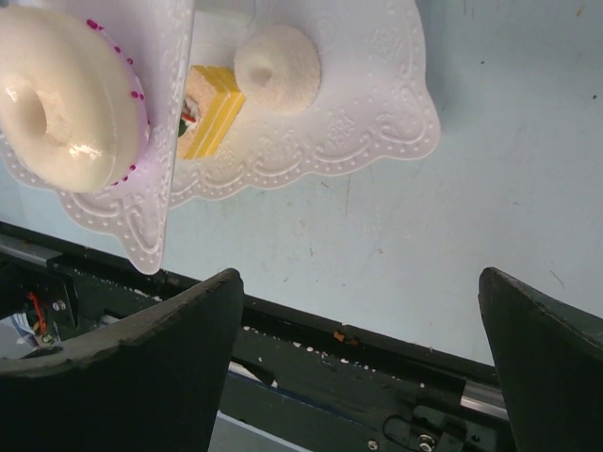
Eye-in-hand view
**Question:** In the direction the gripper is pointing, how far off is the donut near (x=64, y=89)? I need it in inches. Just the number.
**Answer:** 1.5

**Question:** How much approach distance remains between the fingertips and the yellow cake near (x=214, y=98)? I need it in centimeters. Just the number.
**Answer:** 15.6

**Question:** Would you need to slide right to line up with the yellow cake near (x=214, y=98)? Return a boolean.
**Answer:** false

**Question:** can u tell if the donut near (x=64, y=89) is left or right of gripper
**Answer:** left

